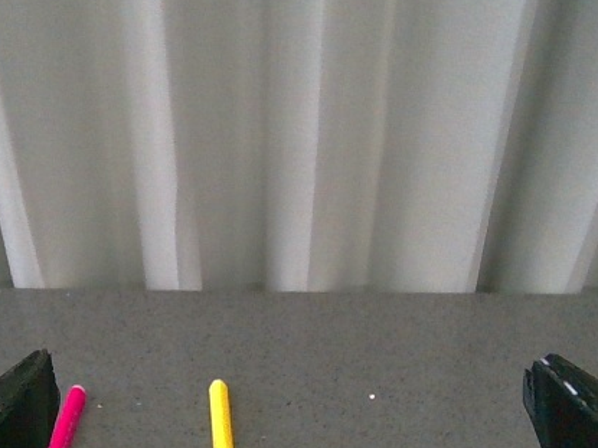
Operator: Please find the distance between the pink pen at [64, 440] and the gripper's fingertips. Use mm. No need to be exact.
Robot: 401 millimeters
